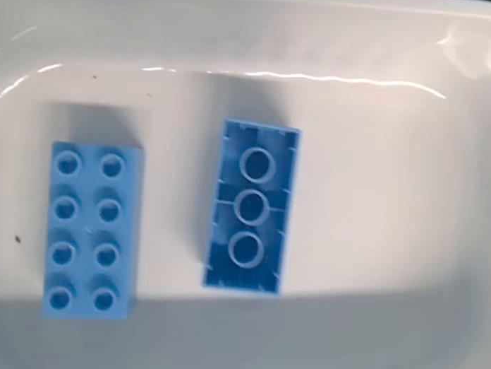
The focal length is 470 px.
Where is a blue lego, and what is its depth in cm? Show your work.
Location: (93, 172)
Edge pixels: (47, 229), (135, 236)
Size in pixels = √((135 - 47)² + (236 - 229)²) = 88 px
Actual size ≈ 3.3 cm
Distance = focal length × actual size / size in pixels = 470 × 3.3 / 88 = 17.6 cm
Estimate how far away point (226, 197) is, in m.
0.188
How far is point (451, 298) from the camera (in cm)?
21.9
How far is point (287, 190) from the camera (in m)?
0.190
